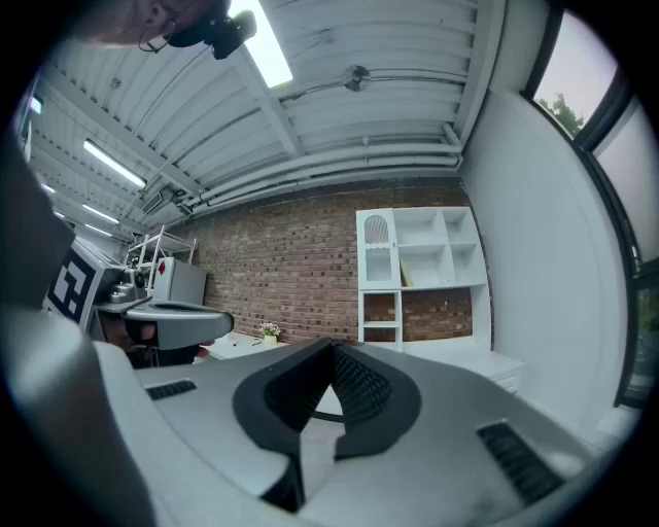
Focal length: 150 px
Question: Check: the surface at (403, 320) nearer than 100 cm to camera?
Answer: Nope

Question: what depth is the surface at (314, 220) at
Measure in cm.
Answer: It's roughly 174.3 cm from the lens.

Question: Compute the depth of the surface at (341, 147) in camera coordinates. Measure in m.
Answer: 1.650 m.

